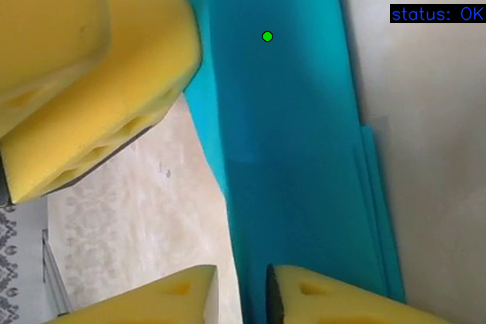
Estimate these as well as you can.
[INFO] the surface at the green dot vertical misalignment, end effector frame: 42mm up
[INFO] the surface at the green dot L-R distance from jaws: 5mm right
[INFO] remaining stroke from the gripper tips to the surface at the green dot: 35mm
